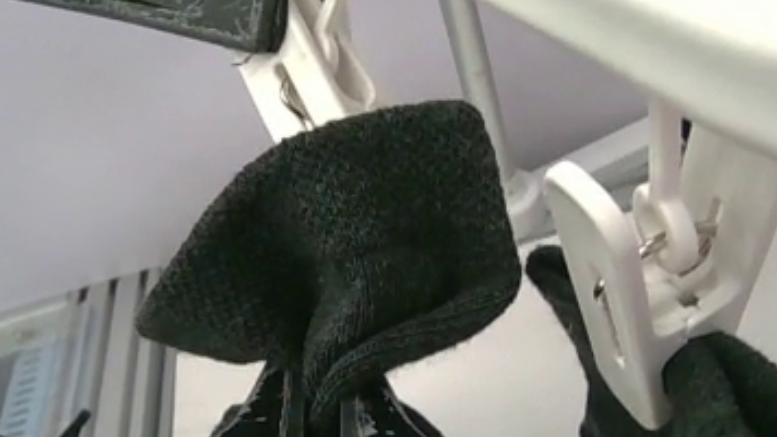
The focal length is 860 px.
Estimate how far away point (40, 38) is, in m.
0.612
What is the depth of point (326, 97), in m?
0.143
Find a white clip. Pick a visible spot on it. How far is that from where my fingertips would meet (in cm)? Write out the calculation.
Where the fingertips would meet: at (329, 370), depth ≈ 14.9 cm
White clip: at (649, 296), depth ≈ 11.2 cm
Forward = object depth - fingertip depth = 11.2 - 14.9 = -3.7 cm
Right of the fingertips ≈ 4.3 cm
Down from the fingertips ≈ -1.5 cm
Straight-line distance = √(forward² + right² + down²) = √((-3.7)² + 4.3² + (-1.5)²) = 5.9 cm
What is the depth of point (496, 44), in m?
0.634
